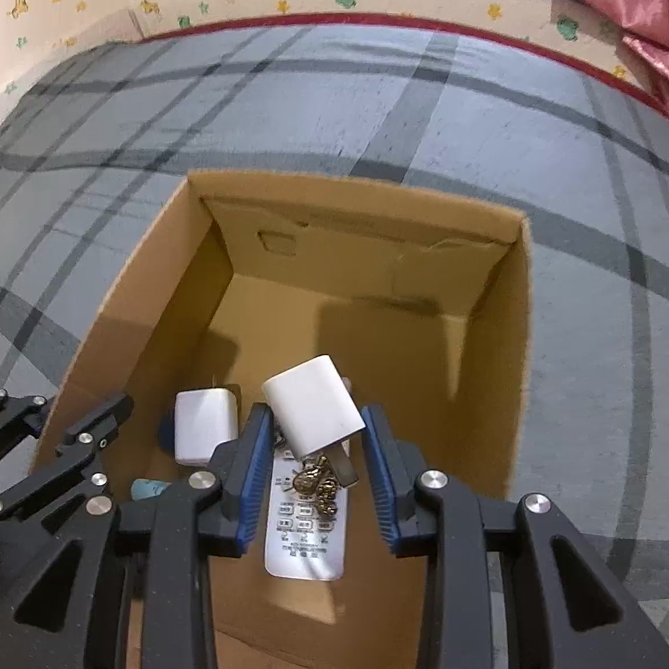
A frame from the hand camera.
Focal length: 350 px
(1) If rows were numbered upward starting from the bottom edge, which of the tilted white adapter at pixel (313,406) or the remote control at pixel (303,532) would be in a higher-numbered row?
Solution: the tilted white adapter
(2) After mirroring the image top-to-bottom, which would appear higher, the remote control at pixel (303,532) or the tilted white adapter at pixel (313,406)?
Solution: the remote control
